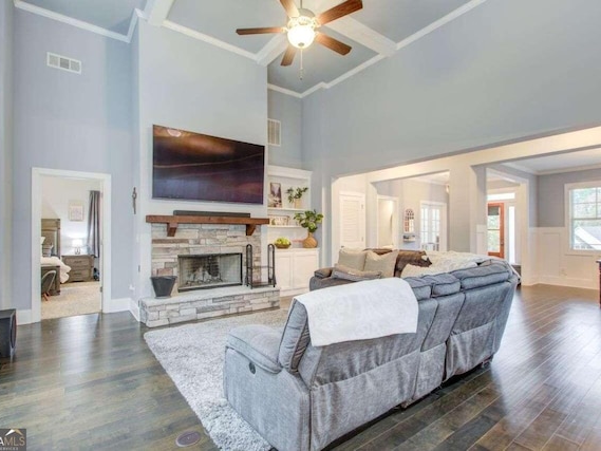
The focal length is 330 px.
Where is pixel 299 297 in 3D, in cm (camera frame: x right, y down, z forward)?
(-1, 37, 168)

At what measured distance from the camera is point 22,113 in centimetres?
428

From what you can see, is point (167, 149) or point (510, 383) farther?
point (167, 149)

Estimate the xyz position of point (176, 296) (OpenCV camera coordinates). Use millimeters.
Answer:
(-1711, 979, 4479)

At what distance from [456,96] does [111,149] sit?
16.4 ft

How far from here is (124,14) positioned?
447cm

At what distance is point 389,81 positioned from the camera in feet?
17.0

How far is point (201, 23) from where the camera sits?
4648 millimetres

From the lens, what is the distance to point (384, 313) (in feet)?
5.99

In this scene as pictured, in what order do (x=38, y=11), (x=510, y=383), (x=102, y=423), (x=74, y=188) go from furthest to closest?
(x=74, y=188) > (x=38, y=11) > (x=510, y=383) > (x=102, y=423)

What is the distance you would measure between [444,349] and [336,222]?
13.7ft

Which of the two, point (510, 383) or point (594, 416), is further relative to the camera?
point (510, 383)

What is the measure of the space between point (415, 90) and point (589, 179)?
564 cm

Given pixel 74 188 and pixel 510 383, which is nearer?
pixel 510 383

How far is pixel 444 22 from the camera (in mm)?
4407

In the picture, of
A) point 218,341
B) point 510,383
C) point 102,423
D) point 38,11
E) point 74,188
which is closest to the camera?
point 102,423

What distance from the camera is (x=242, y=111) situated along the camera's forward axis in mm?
5419

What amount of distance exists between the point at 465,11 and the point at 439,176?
17.9 ft

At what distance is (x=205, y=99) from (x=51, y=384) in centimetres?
409

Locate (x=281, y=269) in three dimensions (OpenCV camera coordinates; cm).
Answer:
(-36, 82, 601)

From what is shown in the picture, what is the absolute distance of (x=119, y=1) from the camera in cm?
422

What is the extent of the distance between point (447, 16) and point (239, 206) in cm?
395

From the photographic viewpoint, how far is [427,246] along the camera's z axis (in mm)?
9200
